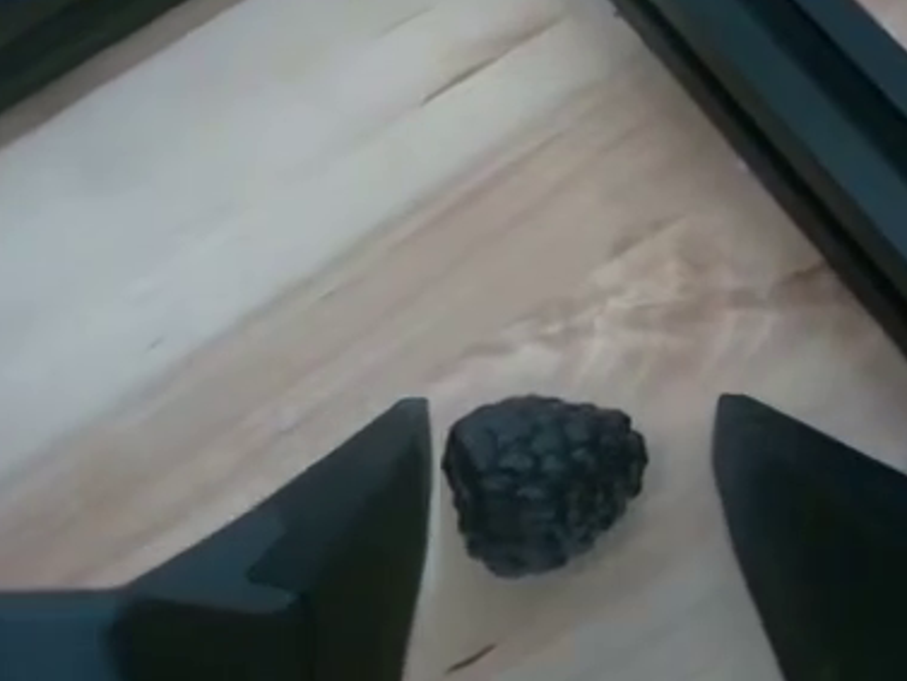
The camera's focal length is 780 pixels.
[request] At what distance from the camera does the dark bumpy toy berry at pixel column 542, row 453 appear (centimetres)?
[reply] 10.1 centimetres.
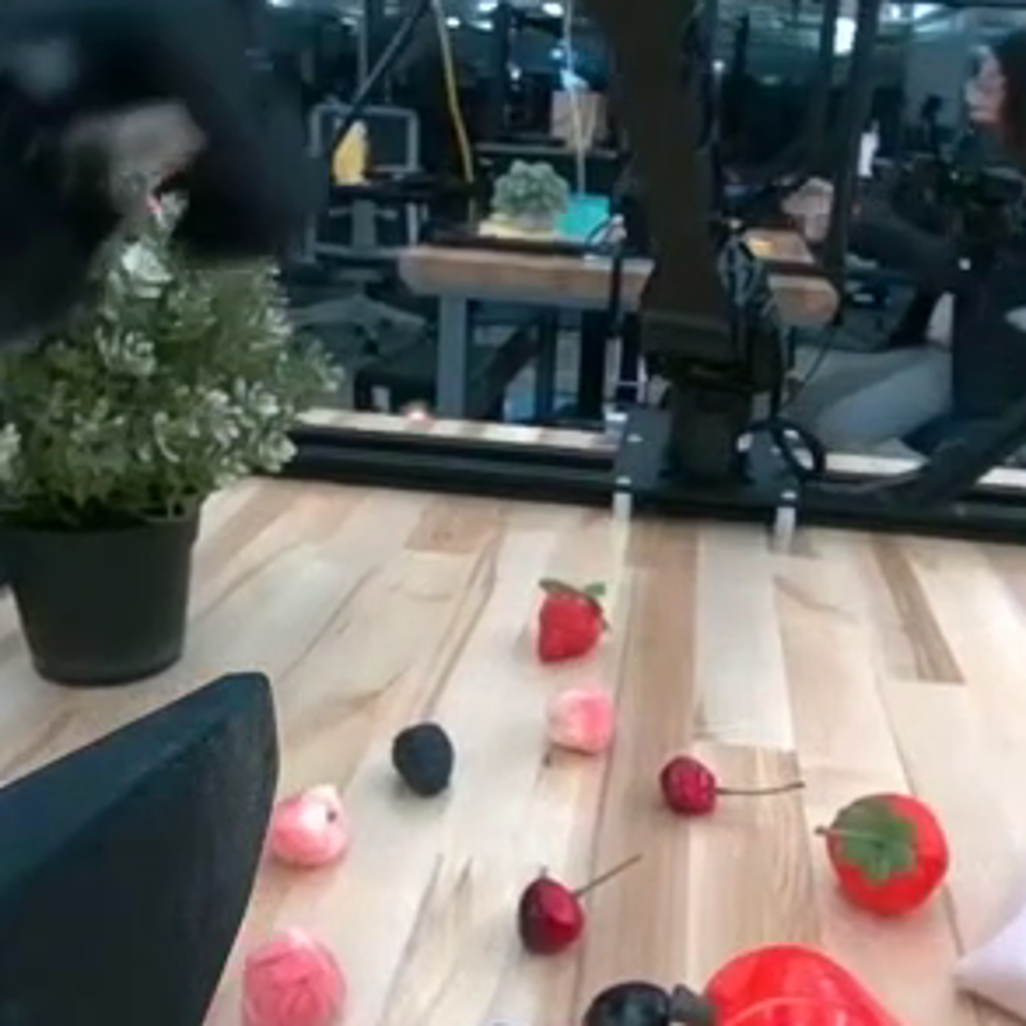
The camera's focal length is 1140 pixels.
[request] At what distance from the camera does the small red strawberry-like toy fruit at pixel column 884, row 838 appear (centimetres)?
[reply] 39.3 centimetres.
